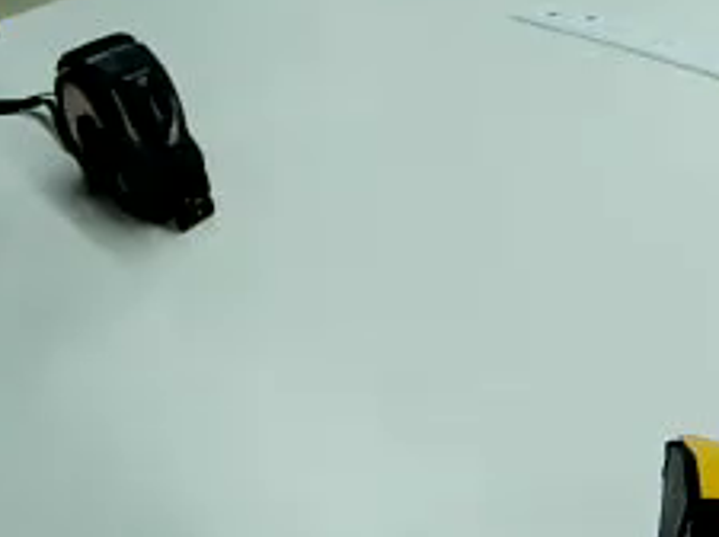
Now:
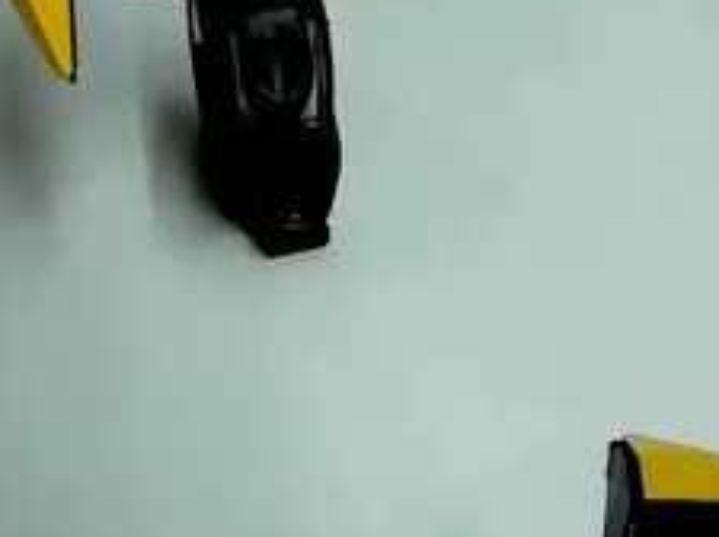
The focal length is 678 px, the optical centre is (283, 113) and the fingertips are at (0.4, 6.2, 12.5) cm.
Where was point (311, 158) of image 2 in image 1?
[185, 162]
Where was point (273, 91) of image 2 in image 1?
[157, 117]
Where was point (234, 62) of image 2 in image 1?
[120, 110]
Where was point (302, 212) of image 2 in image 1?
[192, 195]
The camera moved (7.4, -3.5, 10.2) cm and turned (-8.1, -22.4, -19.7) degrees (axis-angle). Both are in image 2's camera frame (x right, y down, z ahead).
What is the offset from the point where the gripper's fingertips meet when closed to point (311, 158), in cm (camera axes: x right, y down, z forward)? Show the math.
Match in image 1: (185, 162)
Lens distortion: small
With the camera's turn undone = (185, 162) rotated by (8.1, 22.4, 19.7) degrees = (455, 76)
Parallax in x = 455 - 311 = 144 px
Pixels from centre = 455 - 283 = 172 px
Depth = (focal length × move right - pixels from centre × move ahead) / parallax = (678 × 7.4 - 172 × 10.2) / 144 = (5017.2 - 1754.4) / 144 = 3262.8 / 144 = 22.7 cm
Right of the camera = (x - centre x) × depth / focal length = (311 - 283) × 22.7 / 678 = 0.9 cm
Down from the camera = (y - centre y) × depth / focal length = (158 - 113) × 22.7 / 678 = 1.5 cm
From the fingertips = (right, down, depth) - fingertips = (0.9, 1.5, 22.7) - (0.4, 6.2, 12.5) = (0.5, -4.7, 10.2) cm
Between the fingers? no
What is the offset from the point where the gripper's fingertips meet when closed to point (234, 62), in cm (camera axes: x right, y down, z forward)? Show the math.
Match in image 1: (120, 110)
Lens distortion: small
With the camera's turn undone = (120, 110) rotated by (8.1, 22.4, 19.7) degrees = (411, 5)
Parallax in x = 411 - 234 = 177 px
Pixels from centre = 411 - 283 = 128 px
Depth = (focal length × move right - pixels from centre × move ahead) / parallax = (678 × 7.4 - 128 × 10.2) / 177 = (5017.2 - 1305.6) / 177 = 3711.6 / 177 = 21.0 cm
Right of the camera = (x - centre x) × depth / focal length = (234 - 283) × 21.0 / 678 = -1.5 cm
Down from the camera = (y - centre y) × depth / focal length = (62 - 113) × 21.0 / 678 = -1.6 cm
From the fingertips = (right, down, depth) - fingertips = (-1.5, -1.6, 21.0) - (0.4, 6.2, 12.5) = (-1.9, -7.8, 8.5) cm
Between the fingers? no
